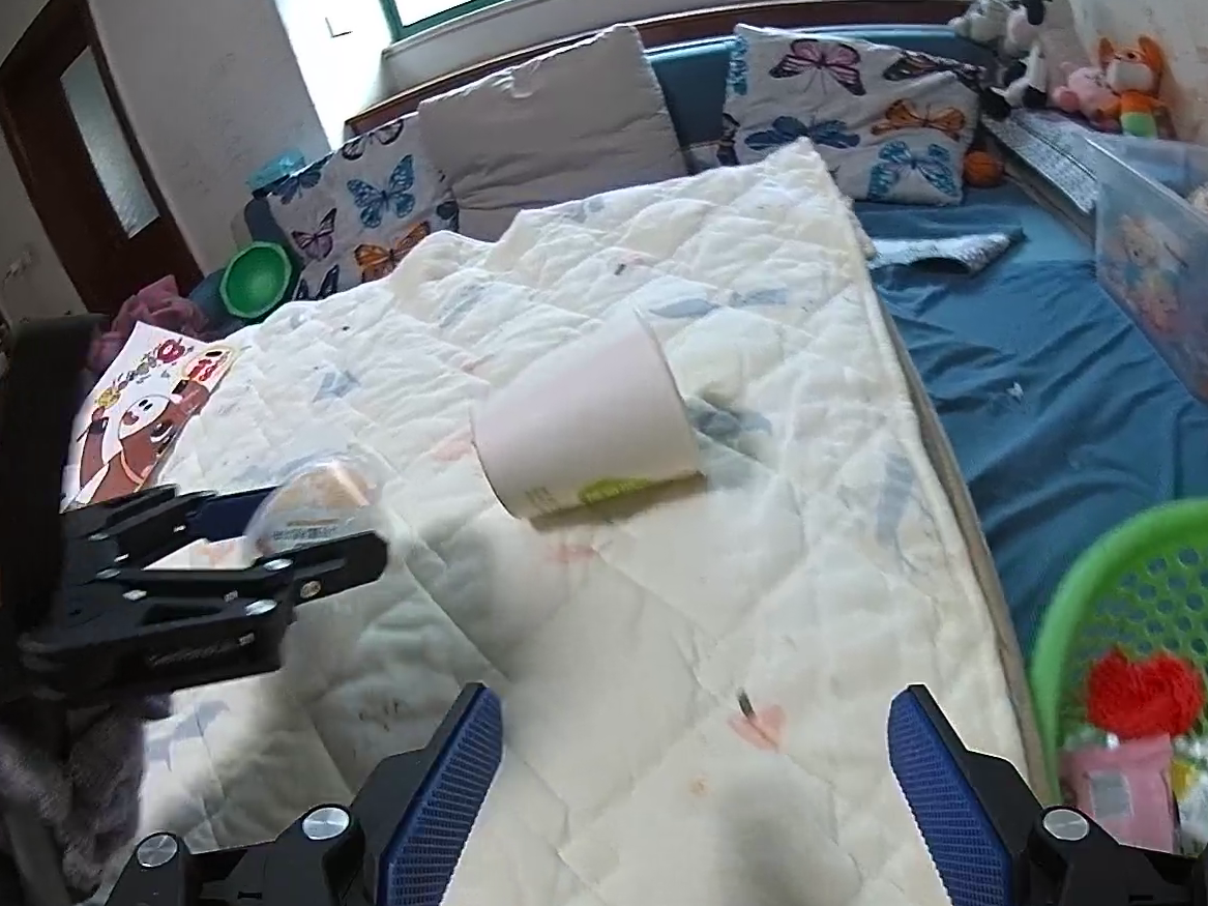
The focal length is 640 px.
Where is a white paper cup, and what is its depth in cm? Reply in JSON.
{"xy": [594, 421], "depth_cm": 24.1}
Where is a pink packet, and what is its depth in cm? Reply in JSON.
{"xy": [1123, 787], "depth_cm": 26.4}
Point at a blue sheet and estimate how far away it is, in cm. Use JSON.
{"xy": [1071, 427], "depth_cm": 66.5}
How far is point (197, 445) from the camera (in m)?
0.436
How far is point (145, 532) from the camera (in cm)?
17.7
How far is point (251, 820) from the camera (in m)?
0.201
